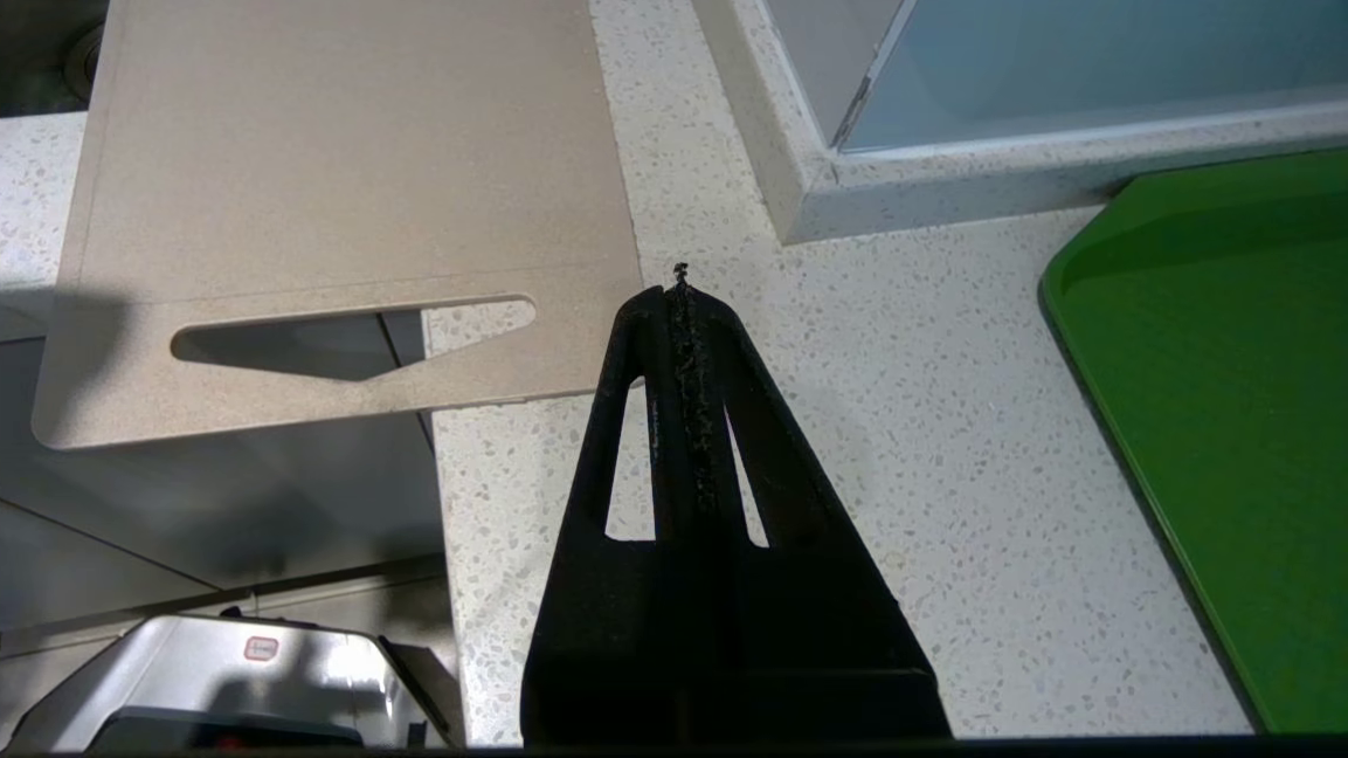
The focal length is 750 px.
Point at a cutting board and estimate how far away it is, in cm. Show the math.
Pixel: (347, 157)
Endpoints: (77, 181), (621, 181)
Apparent size = 621 - 77 = 544 px
Physical size ≈ 25.3 cm
Depth = focal length · physical size / apparent size = 750 · 25.3 / 544 = 34.9 cm
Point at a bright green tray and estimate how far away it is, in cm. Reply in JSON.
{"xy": [1194, 288], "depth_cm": 36.7}
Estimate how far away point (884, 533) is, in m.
0.30
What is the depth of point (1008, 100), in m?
0.32
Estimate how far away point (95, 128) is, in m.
0.36
